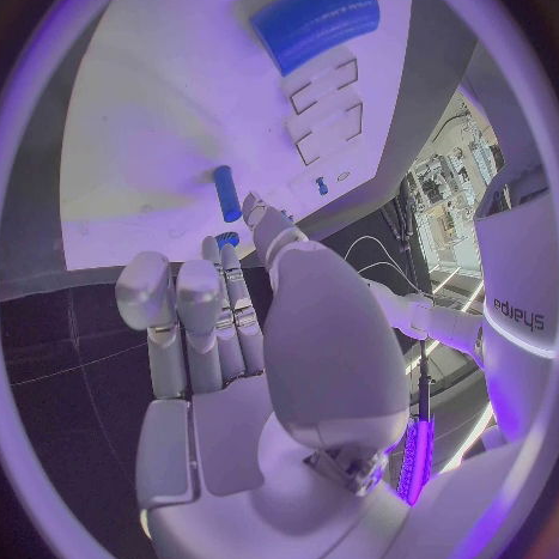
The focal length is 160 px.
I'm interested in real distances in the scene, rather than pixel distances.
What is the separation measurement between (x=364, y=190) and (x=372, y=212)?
0.385 m

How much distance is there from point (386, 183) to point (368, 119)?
0.979 feet

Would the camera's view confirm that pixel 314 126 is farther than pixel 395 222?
No

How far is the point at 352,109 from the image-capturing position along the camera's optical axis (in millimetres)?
101

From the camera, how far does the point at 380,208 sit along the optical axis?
0.642m

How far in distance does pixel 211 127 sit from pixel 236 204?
0.054 meters

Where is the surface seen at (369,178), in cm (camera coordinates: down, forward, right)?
(-17.2, 29.0, 19.3)

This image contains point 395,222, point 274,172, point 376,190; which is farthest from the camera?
point 395,222

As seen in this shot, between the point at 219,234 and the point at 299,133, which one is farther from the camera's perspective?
the point at 219,234

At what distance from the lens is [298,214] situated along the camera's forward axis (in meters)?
0.322

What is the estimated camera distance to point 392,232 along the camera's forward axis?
2.097ft

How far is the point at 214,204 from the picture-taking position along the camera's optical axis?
181 mm

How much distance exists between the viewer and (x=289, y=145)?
14.6 cm

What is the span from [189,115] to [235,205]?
6.6cm

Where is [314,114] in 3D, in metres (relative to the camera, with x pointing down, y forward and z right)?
(-0.106, 0.102, 0.029)

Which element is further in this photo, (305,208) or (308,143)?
(305,208)

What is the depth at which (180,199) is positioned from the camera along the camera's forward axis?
14.3 centimetres

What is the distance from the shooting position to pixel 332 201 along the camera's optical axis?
338mm

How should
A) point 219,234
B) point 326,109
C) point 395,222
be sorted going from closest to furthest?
1. point 326,109
2. point 219,234
3. point 395,222

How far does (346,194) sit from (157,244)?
14.62 inches

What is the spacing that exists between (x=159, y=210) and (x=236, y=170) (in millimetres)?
90

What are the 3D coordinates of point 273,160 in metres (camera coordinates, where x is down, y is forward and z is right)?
(-0.104, 0.159, -0.006)

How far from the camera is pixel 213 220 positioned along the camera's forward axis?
0.215 meters
